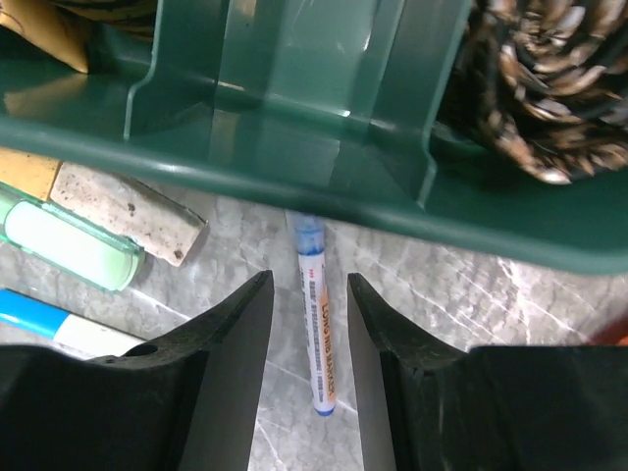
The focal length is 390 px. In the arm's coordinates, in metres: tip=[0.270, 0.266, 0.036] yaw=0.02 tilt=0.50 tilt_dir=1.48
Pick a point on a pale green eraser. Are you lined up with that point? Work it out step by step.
Pale green eraser: pixel (69, 245)
Going straight down, the gripper lands at: (306, 267)
Gap right in the picture ~ -0.093 m
Gap up in the picture ~ 0.012 m
Picture right, in the arm's axes = (cos(yaw), sin(yaw)) = (cos(0.02), sin(0.02)) = (1.000, 0.020)
Picture up, in the arm's axes = (-sin(yaw), cos(yaw)) = (-0.020, 1.000)
Move = gap right * picture right + gap up * picture up = -0.093 * (1.000, 0.020) + 0.012 * (-0.020, 1.000) = (-0.093, 0.010) m
Target = tip + move = (0.270, 0.266) + (-0.093, 0.010) = (0.177, 0.276) m
Length of the move = sqrt((-0.093)**2 + 0.010**2) = 0.094 m
Lined up (within 0.02 m)? 0.094 >= 0.02, so no
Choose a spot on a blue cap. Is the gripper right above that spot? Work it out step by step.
Blue cap: pixel (309, 236)
Going straight down, the gripper lands at: (306, 267)
Gap right in the picture ~ 0.001 m
Gap up in the picture ~ 0.012 m
Picture right, in the arm's axes = (cos(yaw), sin(yaw)) = (cos(0.02), sin(0.02)) = (1.000, 0.020)
Picture up, in the arm's axes = (-sin(yaw), cos(yaw)) = (-0.020, 1.000)
Move = gap right * picture right + gap up * picture up = 0.001 * (1.000, 0.020) + 0.012 * (-0.020, 1.000) = (0.001, 0.012) m
Target = tip + move = (0.270, 0.266) + (0.001, 0.012) = (0.271, 0.278) m
Length of the move = sqrt(0.001**2 + 0.012**2) = 0.012 m
Lined up (within 0.02 m)? 0.012 < 0.02, so yes
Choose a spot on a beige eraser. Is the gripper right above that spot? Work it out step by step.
Beige eraser: pixel (128, 211)
Going straight down, the gripper lands at: (306, 267)
Gap right in the picture ~ -0.069 m
Gap up in the picture ~ 0.025 m
Picture right, in the arm's axes = (cos(yaw), sin(yaw)) = (cos(0.02), sin(0.02)) = (1.000, 0.020)
Picture up, in the arm's axes = (-sin(yaw), cos(yaw)) = (-0.020, 1.000)
Move = gap right * picture right + gap up * picture up = -0.069 * (1.000, 0.020) + 0.025 * (-0.020, 1.000) = (-0.070, 0.024) m
Target = tip + move = (0.270, 0.266) + (-0.070, 0.024) = (0.200, 0.290) m
Length of the move = sqrt((-0.070)**2 + 0.024**2) = 0.074 m
Lined up (within 0.02 m)? 0.074 >= 0.02, so no
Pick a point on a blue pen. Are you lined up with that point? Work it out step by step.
Blue pen: pixel (39, 319)
Going straight down, the gripper lands at: (306, 267)
Gap right in the picture ~ -0.118 m
Gap up in the picture ~ -0.025 m
Picture right, in the arm's axes = (cos(yaw), sin(yaw)) = (cos(0.02), sin(0.02)) = (1.000, 0.020)
Picture up, in the arm's axes = (-sin(yaw), cos(yaw)) = (-0.020, 1.000)
Move = gap right * picture right + gap up * picture up = -0.118 * (1.000, 0.020) + (-0.025) * (-0.020, 1.000) = (-0.117, -0.027) m
Target = tip + move = (0.270, 0.266) + (-0.117, -0.027) = (0.153, 0.239) m
Length of the move = sqrt((-0.117)**2 + (-0.027)**2) = 0.120 m
Lined up (within 0.02 m)? 0.120 >= 0.02, so no
